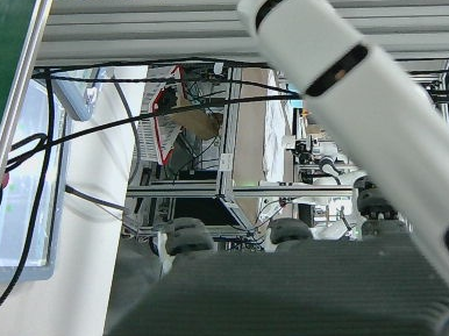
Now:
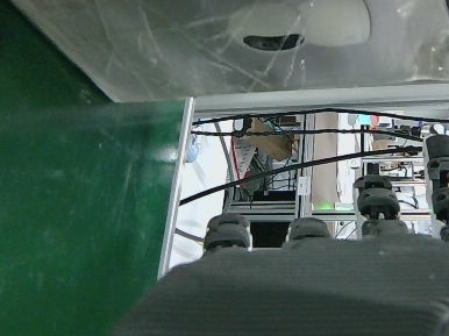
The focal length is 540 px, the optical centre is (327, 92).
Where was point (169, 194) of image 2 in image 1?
[4, 110]
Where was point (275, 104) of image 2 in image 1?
[143, 50]
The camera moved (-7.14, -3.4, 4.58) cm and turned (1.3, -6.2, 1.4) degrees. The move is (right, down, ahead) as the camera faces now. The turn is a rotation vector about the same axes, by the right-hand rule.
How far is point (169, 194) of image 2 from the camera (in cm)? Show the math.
Same point in image 1: (4, 110)
Lens distortion: small
Corrected for the turn = (4, 110) rotated by (-1.3, 6.2, -1.4) degrees = (79, 128)
Parallax in x = 79 − 169 = -90 px
Pixels from centre = 79 − 327 = -248 px
Depth = (focal length × move right − pixels from centre × move ahead) / parallax = (540 × (-7.14) − (-248) × 4.58) / (-90) = (-3855.6 − (-1135.84)) / (-90) = -2719.76 / (-90) = 30.2 cm
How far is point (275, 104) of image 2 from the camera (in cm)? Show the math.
Same point in image 1: (143, 50)
Lens distortion: small
Corrected for the turn = (143, 50) rotated by (-1.3, 6.2, -1.4) degrees = (206, 67)
Parallax in x = 206 − 275 = -69 px
Pixels from centre = 206 − 327 = -121 px
Depth = (focal length × move right − pixels from centre × move ahead) / parallax = (540 × (-7.14) − (-121) × 4.58) / (-69) = (-3855.6 − (-554.18)) / (-69) = -3301.42 / (-69) = 47.8 cm
